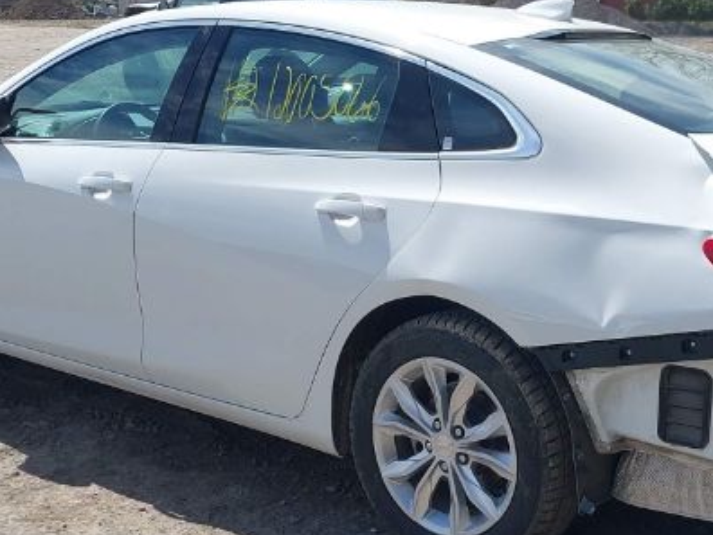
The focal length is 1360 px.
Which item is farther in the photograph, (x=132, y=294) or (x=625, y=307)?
(x=132, y=294)

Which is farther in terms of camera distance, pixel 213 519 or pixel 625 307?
pixel 213 519

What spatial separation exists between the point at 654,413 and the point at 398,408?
2.90 ft

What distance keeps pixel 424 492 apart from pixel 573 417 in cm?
61

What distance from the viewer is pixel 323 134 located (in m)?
4.50

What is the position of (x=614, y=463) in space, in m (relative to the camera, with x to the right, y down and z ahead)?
(0.75, 0.57, 3.87)

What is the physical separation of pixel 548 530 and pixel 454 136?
4.03 feet

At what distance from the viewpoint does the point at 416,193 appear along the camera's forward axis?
162 inches

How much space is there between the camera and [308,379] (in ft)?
14.4

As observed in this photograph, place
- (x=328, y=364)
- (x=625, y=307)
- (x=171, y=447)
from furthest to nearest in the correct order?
(x=171, y=447) > (x=328, y=364) > (x=625, y=307)

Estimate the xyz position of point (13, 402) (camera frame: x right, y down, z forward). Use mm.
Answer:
(-1430, 568, 5805)

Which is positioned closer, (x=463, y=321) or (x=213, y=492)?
(x=463, y=321)

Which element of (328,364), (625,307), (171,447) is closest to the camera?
(625,307)

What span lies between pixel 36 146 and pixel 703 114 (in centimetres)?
262

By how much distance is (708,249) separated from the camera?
136 inches

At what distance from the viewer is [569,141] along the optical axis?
12.8ft

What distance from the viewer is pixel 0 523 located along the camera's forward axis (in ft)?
15.1

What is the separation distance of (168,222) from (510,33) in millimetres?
1331

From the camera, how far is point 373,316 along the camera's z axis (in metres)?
4.21

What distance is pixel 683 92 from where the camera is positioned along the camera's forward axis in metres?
4.26

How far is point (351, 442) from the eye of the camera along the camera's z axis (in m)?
4.33

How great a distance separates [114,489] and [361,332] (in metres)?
1.21

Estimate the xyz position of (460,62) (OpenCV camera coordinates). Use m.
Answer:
(0.33, -0.64, 4.27)
